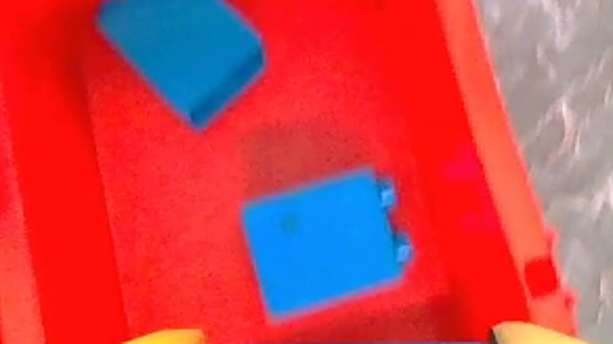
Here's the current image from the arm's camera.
How far should the jaws open to grab the small blue studded plastic brick at (324, 244)? Answer in centimetres. Just the number.
=> 3.8
